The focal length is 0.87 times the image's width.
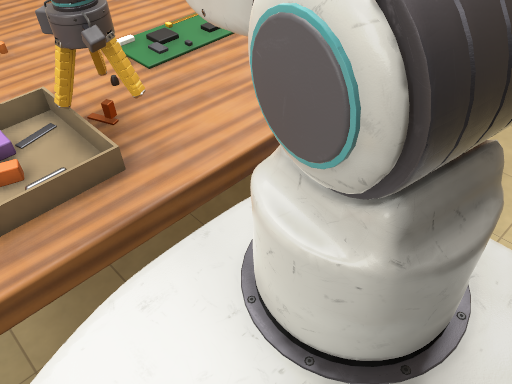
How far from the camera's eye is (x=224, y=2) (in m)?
0.227

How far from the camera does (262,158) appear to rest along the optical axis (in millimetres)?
760

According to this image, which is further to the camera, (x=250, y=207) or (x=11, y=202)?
(x=11, y=202)

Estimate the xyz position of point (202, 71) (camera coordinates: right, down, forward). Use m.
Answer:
(-0.110, -0.249, 0.919)

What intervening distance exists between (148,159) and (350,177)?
57.3 centimetres

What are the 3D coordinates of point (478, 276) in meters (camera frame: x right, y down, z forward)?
(0.151, 0.057, 0.303)

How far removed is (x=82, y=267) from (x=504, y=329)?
49.8 centimetres

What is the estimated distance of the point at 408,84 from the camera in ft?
0.474

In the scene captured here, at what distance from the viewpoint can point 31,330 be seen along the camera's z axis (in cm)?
136.8

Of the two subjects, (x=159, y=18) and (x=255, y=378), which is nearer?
(x=255, y=378)

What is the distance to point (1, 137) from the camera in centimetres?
71.9

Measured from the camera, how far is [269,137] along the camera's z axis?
2.454 feet

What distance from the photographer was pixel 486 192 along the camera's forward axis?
8.52 inches

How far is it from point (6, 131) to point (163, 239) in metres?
0.893

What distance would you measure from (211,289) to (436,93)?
0.209 metres

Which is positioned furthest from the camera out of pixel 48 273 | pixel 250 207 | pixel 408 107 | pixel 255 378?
pixel 48 273

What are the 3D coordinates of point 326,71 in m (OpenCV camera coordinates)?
(0.024, -0.041, 0.153)

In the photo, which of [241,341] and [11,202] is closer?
[241,341]

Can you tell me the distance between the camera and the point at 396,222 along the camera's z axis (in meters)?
0.185

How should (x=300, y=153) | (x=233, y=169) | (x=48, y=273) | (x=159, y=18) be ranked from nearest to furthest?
(x=300, y=153) → (x=48, y=273) → (x=233, y=169) → (x=159, y=18)

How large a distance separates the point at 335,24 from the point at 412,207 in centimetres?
8.4

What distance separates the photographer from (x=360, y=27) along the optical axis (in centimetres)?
14.1

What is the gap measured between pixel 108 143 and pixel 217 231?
0.400 metres
